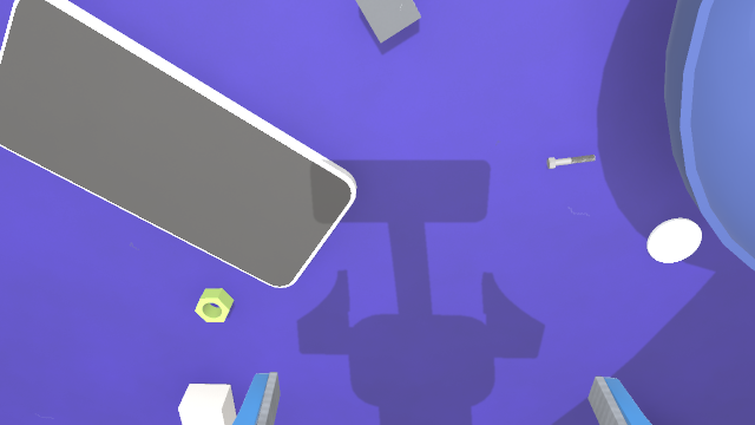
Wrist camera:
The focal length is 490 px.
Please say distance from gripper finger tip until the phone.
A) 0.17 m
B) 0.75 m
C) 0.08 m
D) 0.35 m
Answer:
A) 0.17 m
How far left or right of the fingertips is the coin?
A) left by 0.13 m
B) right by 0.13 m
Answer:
B) right by 0.13 m
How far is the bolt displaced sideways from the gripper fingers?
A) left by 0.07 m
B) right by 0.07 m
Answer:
B) right by 0.07 m
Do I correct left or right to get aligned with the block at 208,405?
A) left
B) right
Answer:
A) left
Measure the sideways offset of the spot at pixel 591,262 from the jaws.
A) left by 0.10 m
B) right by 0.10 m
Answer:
B) right by 0.10 m
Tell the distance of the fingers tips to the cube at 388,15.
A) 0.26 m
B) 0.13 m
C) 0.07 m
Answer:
B) 0.13 m
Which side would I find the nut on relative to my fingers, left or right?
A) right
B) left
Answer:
B) left
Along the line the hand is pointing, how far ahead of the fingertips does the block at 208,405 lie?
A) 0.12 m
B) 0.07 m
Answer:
A) 0.12 m
